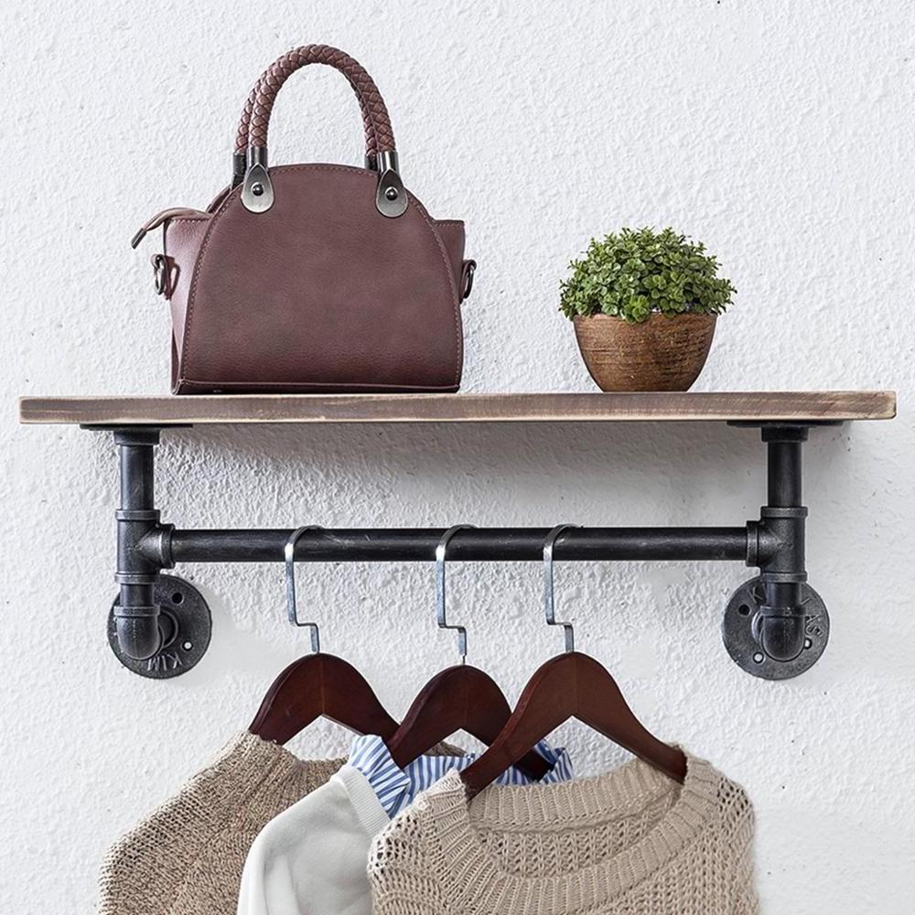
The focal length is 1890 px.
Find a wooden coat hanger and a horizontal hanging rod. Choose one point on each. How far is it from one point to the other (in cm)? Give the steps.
Wooden coat hanger: at (569, 702), depth ≈ 146.8 cm
Horizontal hanging rod: at (458, 545), depth ≈ 152.0 cm
Gap in the image plane ≈ 14.7 cm
Depth gap = 152.0 − 146.8 = 5.2 cm
Distance = √(gap in the image plane² + depth gap²) = √(14.7² + 5.2²) = 15.6 cm
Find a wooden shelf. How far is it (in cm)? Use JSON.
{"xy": [448, 410], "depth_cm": 141.3}
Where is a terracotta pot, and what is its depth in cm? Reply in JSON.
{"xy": [644, 350], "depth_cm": 145.6}
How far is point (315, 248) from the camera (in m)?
1.477
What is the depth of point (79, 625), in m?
1.692
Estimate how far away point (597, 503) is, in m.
1.670
